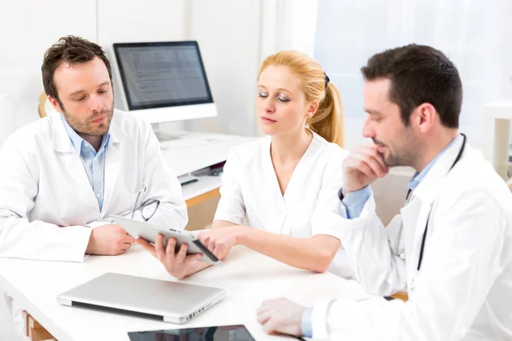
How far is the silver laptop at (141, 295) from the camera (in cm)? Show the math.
Edges: (57, 300), (224, 291)
True size: about 35.9 cm
Size in pixels = sqrt((224 - 57)^2 + (300 - 291)^2) = 167 px
Focal length: about 670 px
Depth = focal length * true size / size in pixels = 670 * 35.9 / 167 = 144.0 cm
